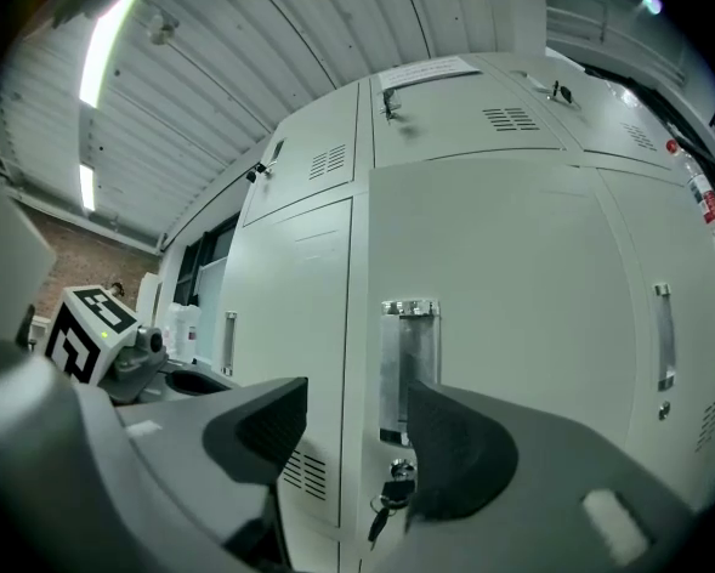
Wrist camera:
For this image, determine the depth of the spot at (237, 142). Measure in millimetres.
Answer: 1327 millimetres.
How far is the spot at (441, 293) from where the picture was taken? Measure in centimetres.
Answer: 14.0 centimetres.
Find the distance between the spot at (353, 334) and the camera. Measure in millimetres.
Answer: 176 millimetres.
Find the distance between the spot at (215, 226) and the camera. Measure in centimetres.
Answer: 218.8 centimetres.
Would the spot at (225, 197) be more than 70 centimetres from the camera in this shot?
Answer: Yes.
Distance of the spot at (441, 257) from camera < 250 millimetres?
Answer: Yes.
